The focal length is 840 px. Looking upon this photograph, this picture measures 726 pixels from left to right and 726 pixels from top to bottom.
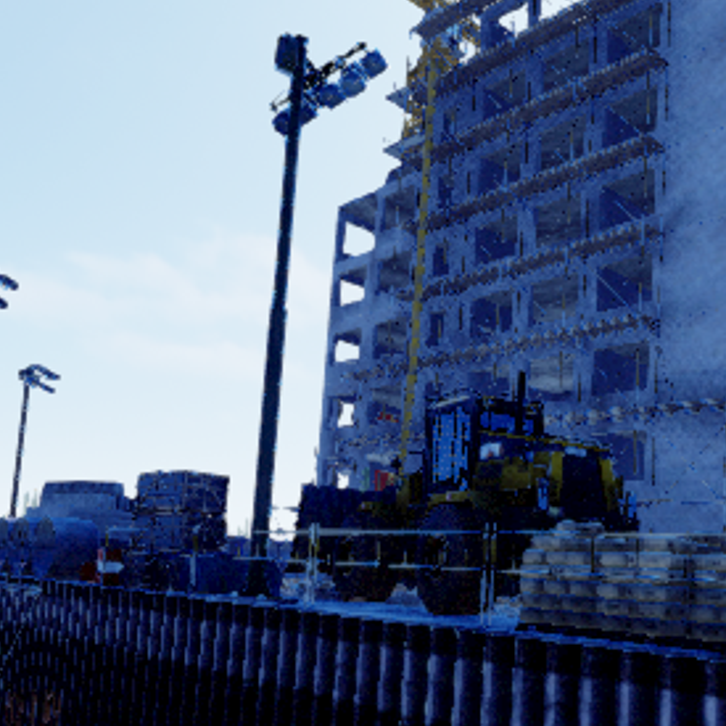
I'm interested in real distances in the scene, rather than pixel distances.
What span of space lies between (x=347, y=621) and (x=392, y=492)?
247 inches

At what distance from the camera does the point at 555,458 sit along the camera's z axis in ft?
44.6

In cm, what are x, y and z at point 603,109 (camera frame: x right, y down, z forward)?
(1174, -1185, 4218)

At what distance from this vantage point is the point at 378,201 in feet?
179

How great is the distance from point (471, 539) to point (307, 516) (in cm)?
754

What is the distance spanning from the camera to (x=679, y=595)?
9680 millimetres

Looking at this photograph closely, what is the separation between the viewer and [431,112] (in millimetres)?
48590

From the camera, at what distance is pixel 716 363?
1347 inches

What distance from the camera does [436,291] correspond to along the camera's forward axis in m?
47.4

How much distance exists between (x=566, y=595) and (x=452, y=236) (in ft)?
128

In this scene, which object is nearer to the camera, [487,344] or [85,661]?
[85,661]

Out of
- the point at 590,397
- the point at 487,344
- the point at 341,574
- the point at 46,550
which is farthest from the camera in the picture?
the point at 487,344

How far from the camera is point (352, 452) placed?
51088mm

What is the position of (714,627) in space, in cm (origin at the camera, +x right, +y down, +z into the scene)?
(407, 306, 912)

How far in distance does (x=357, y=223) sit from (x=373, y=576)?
143ft

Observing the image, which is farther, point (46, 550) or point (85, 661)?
point (46, 550)

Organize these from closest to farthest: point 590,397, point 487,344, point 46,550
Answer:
point 46,550 → point 590,397 → point 487,344

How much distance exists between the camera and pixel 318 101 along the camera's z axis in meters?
19.8

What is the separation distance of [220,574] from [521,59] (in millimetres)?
36805

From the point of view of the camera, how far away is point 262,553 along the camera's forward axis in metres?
15.9

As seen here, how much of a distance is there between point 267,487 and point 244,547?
34597 millimetres

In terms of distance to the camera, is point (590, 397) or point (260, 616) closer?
point (260, 616)

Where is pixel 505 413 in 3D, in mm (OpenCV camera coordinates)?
(2739, 1028, 15859)
